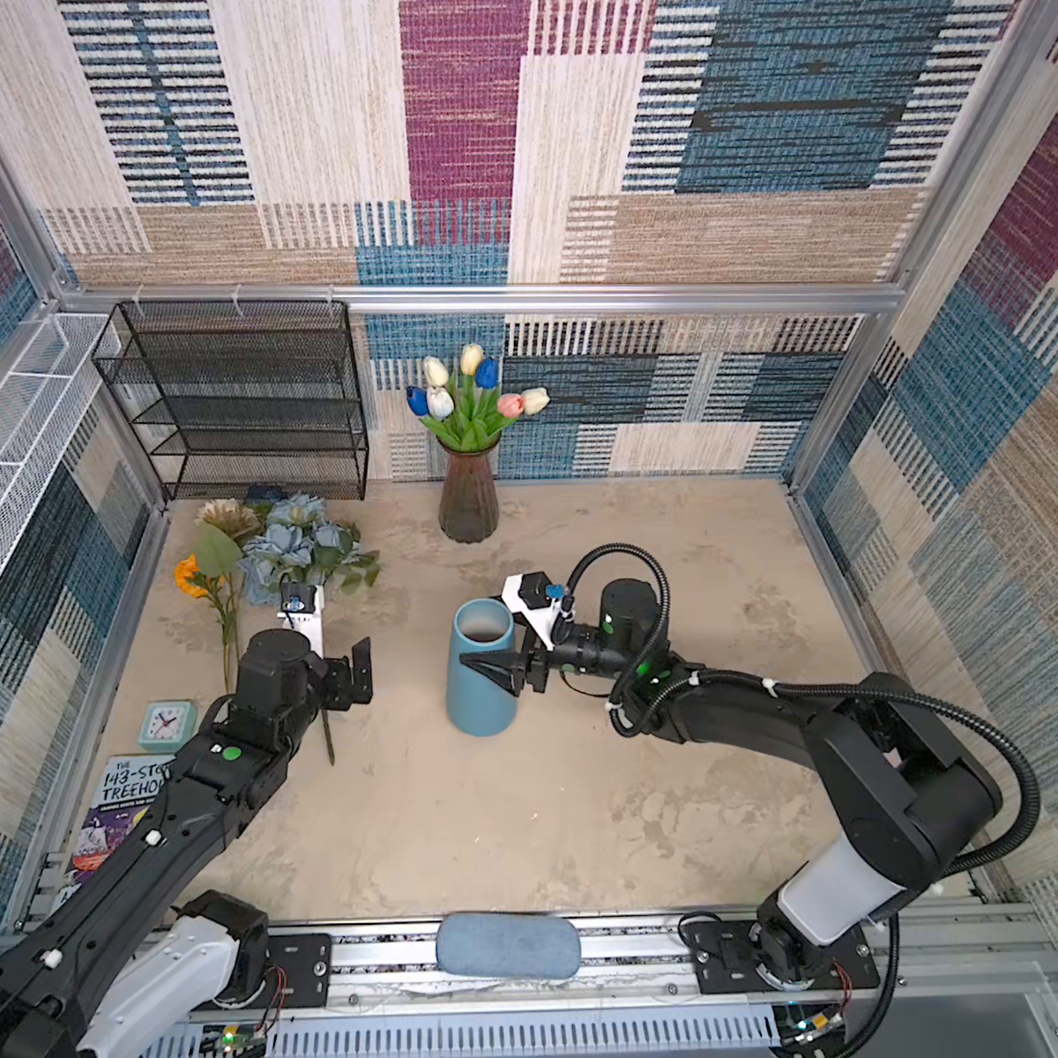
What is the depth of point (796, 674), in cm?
99.6
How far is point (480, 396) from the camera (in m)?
0.993
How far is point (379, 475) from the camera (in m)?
1.261
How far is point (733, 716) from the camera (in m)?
0.601
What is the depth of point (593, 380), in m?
1.125
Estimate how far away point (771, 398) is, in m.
1.163
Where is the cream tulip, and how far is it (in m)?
(435, 372), 0.970 m
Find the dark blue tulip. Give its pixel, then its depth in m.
(487, 372), 0.949 m
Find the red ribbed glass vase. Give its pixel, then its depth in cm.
(471, 487), 106.0 cm
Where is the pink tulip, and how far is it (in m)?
(510, 406), 0.924 m
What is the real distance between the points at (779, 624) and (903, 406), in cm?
37.3
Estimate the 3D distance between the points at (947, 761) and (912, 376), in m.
0.714
